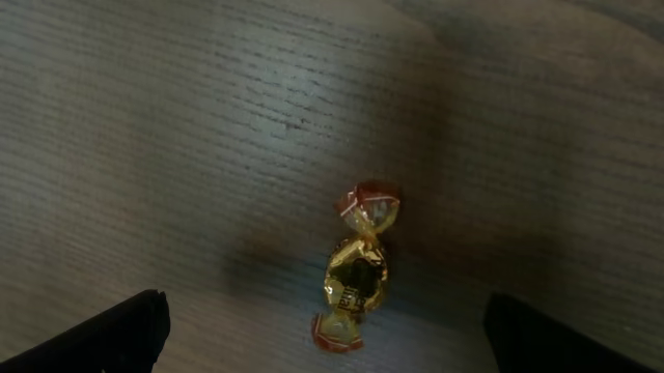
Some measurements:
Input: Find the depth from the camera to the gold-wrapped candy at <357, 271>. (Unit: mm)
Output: ~106 millimetres.
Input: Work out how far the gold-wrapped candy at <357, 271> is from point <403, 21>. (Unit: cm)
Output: ~7.6 centimetres.
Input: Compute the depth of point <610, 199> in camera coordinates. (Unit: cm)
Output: ~10.0 centimetres.
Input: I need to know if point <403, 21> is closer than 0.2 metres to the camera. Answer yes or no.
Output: Yes.
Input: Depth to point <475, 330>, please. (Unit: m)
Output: ~0.114 metres.
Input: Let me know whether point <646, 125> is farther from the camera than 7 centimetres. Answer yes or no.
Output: Yes.
